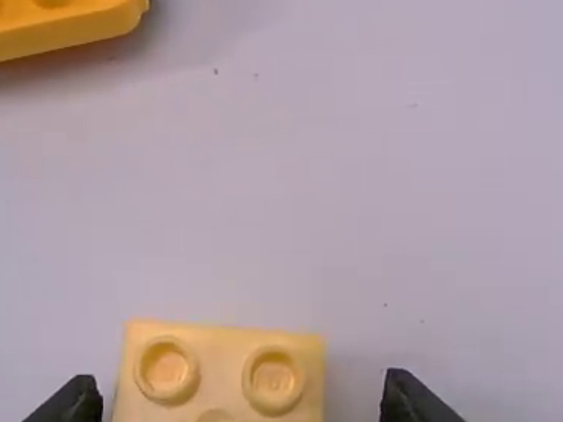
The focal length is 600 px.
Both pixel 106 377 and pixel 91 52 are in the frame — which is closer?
pixel 106 377

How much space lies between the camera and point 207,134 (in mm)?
133

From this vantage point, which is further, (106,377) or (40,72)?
(40,72)

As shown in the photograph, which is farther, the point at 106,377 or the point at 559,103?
the point at 559,103

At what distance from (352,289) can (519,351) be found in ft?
0.107

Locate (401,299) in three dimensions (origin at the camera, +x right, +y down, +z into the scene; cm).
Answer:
(2.3, 1.7, 11.9)

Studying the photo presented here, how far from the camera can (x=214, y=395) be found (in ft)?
0.296

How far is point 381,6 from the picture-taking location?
150 mm

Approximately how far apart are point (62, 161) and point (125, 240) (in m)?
0.025

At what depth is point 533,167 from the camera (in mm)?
132

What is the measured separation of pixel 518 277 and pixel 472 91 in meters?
0.045

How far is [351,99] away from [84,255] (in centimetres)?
6.9

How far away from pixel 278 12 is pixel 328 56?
0.018 m

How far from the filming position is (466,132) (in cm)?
13.6

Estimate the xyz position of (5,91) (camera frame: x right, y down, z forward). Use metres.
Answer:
(-0.066, -0.028, 0.137)

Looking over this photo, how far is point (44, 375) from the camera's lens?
4.35 inches

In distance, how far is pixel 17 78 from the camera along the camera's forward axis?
13.8 centimetres

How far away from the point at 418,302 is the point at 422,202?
0.022 meters

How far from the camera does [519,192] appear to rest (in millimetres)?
130

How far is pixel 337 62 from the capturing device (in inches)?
5.61

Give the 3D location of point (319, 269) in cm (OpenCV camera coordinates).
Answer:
(0.7, 1.2, 12.1)
